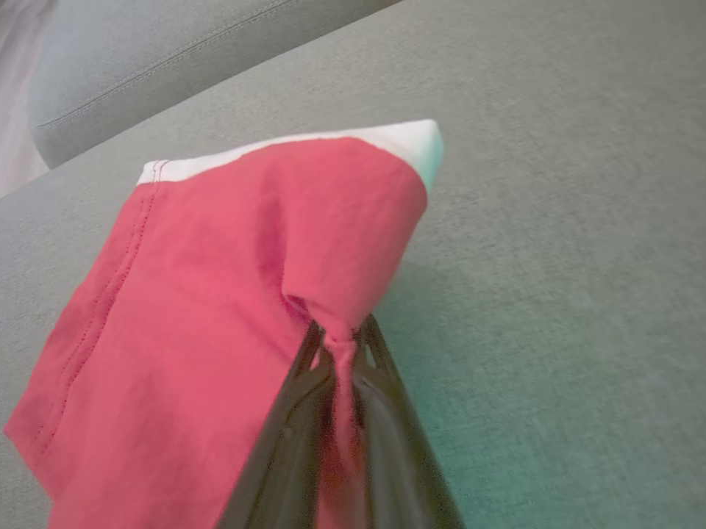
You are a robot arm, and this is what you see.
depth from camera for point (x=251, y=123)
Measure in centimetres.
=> 27.8 centimetres.
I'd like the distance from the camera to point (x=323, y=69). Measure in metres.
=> Somewhere near 0.294 metres.
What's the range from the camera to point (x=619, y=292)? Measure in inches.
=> Somewhere near 6.4 inches.
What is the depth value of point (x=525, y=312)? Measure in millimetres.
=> Its depth is about 165 millimetres.
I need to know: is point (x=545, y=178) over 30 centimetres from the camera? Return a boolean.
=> false
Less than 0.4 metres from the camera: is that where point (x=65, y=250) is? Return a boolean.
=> true
